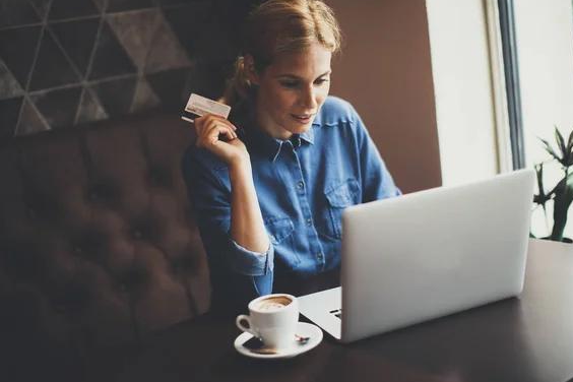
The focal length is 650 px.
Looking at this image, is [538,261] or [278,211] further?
[278,211]

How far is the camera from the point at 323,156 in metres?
1.43

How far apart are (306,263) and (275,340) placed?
1.57 ft

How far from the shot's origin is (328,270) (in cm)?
135

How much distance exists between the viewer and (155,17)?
1.76 m

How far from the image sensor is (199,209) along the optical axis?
4.10 feet

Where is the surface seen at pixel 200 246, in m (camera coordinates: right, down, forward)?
(-0.22, 0.14, 1.68)

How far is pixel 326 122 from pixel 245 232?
1.35ft

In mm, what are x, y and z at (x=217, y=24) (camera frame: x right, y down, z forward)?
(-194, -471, 1844)

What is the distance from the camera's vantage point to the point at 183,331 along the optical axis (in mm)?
994

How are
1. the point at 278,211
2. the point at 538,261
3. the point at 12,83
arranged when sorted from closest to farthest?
the point at 538,261
the point at 278,211
the point at 12,83

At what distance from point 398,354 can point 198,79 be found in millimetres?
1201

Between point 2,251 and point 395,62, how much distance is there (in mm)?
1082

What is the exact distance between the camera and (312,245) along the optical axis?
4.44 ft

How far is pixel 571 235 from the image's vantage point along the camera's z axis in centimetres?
179

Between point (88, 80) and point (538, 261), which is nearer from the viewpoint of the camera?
point (538, 261)

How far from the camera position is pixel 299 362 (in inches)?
33.2

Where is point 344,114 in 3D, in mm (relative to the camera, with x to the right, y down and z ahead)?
(134, -176, 1487)

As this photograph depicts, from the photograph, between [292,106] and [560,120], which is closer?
[292,106]

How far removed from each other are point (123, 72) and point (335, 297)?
98 cm

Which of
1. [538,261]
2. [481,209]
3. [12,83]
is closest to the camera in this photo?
[481,209]

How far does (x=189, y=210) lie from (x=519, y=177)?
37.8 inches

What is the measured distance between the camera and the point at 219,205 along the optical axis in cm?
125
